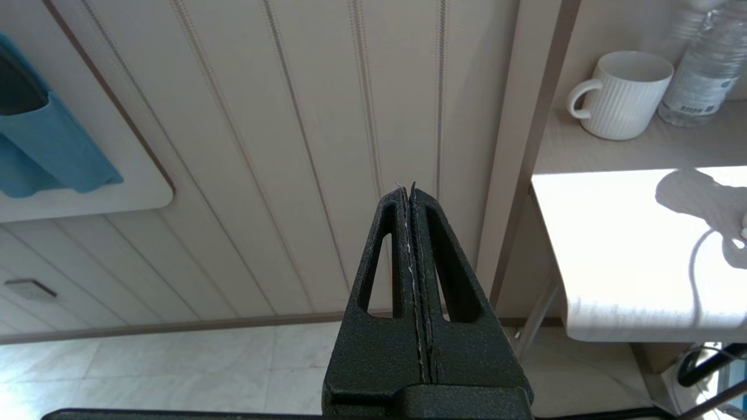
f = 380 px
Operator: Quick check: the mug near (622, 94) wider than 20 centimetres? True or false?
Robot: false
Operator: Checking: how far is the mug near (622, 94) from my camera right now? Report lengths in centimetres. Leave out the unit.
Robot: 46.5
